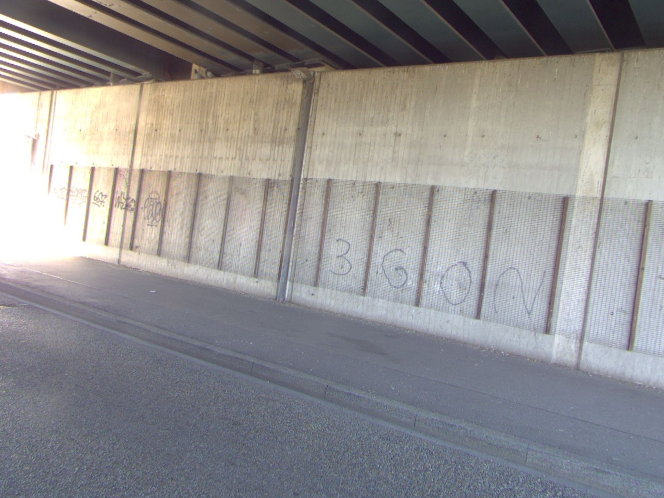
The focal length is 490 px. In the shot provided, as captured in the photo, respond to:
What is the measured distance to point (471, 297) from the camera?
25.9ft

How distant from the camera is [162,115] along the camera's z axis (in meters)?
12.4

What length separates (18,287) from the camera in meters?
8.54

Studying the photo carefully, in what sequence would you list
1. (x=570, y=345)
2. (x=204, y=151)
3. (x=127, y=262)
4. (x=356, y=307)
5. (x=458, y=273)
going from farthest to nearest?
(x=127, y=262) → (x=204, y=151) → (x=356, y=307) → (x=458, y=273) → (x=570, y=345)

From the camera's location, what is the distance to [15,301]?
26.9 ft

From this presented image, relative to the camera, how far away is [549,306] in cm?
728

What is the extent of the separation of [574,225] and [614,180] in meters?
0.80

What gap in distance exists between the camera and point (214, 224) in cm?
1116

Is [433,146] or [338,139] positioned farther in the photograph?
[338,139]

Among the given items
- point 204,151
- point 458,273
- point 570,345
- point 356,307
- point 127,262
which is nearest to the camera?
point 570,345

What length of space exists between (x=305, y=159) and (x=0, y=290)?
5.82 m

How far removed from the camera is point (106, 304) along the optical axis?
7836mm

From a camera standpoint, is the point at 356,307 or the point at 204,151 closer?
the point at 356,307

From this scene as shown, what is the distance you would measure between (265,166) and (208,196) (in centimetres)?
173

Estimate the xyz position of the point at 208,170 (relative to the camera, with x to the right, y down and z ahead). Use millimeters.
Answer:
(-2800, -1723, 11365)

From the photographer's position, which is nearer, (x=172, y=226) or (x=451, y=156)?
(x=451, y=156)

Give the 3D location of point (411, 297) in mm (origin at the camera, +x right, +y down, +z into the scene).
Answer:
(1377, 803, 8470)

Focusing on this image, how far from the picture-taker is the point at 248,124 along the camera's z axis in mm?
10772

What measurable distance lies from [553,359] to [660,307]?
156 centimetres

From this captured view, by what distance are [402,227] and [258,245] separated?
3.24 meters

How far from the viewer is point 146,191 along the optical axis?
12511 mm

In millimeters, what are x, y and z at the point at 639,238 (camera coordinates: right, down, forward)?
(4259, -141, 6699)

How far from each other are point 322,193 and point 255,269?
2138mm
